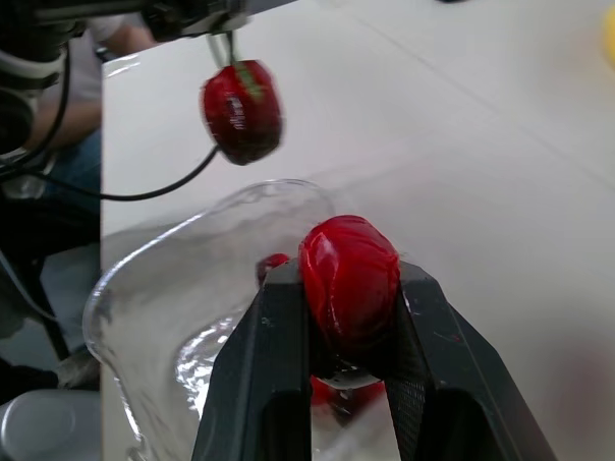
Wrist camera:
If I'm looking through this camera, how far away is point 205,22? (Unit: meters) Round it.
0.12 m
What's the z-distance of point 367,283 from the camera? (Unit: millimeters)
70 mm
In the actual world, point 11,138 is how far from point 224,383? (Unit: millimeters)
312 mm
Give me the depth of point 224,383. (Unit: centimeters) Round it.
6 cm
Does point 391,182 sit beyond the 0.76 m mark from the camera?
no
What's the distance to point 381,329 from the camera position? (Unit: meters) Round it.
0.07 m
